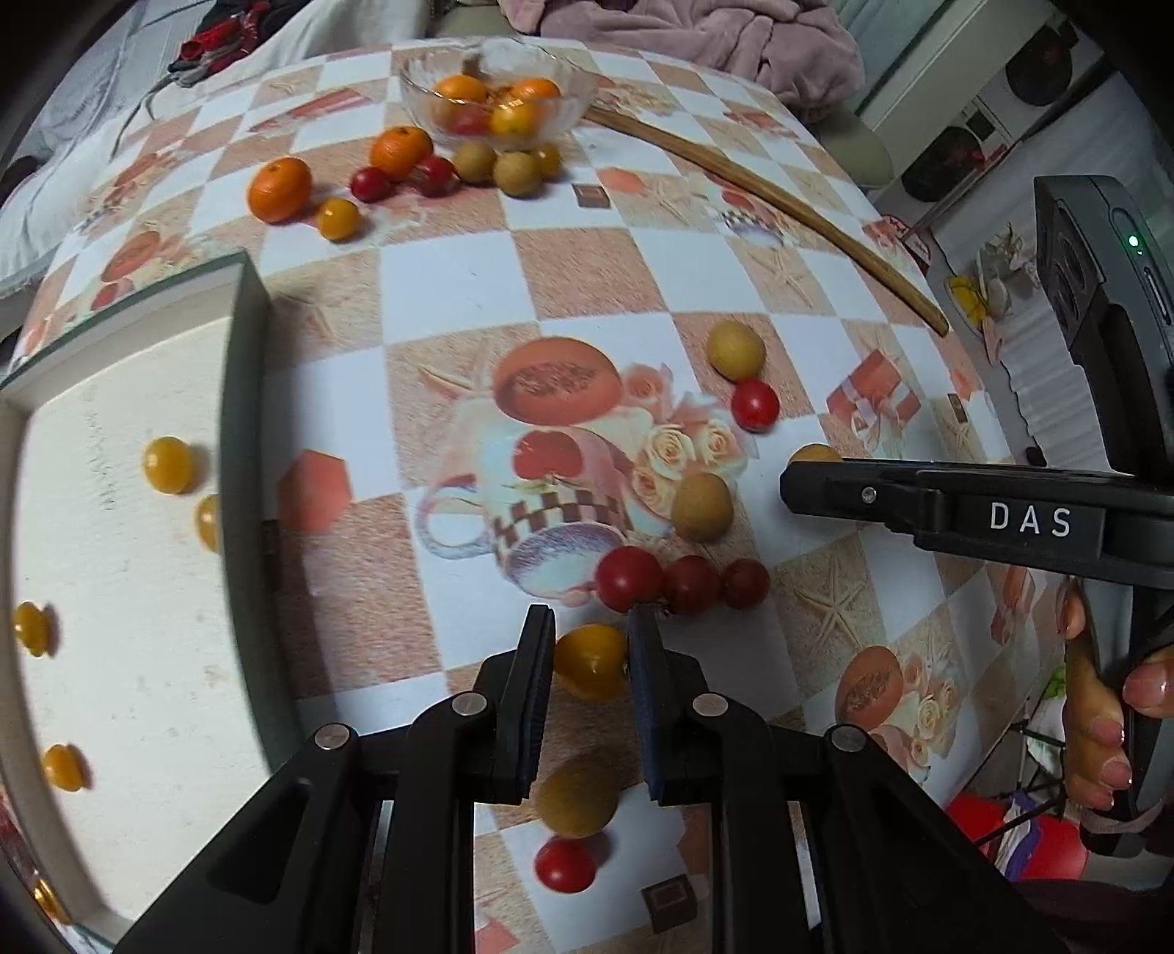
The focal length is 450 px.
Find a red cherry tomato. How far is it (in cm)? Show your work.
Location: (629, 577)
Endpoints: (597, 591), (659, 563)
Size in pixels = √((659 − 597)² + (591 − 563)²) = 68 px
Actual size ≈ 2.2 cm
Depth = focal length × actual size ÷ size in pixels = 450 × 2.2 ÷ 68 = 14.6 cm
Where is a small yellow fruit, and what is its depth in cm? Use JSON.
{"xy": [735, 349], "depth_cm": 18.2}
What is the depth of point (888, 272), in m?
0.273
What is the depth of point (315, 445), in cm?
14.5
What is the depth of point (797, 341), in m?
0.224
